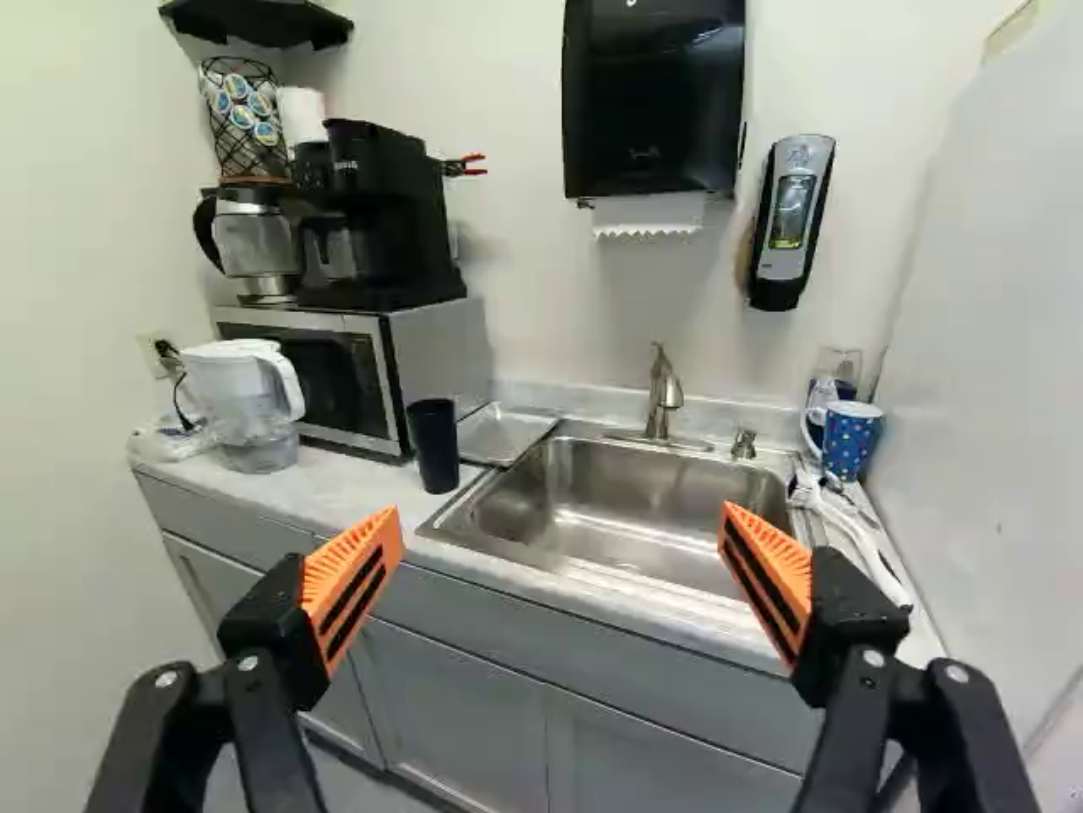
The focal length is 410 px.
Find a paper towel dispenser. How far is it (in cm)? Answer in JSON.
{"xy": [652, 66], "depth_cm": 63.8}
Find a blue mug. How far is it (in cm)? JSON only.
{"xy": [852, 431], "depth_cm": 76.1}
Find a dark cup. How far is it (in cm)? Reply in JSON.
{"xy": [430, 415], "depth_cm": 74.4}
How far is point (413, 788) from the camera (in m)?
1.041
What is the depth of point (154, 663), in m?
1.070
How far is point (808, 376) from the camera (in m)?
0.916
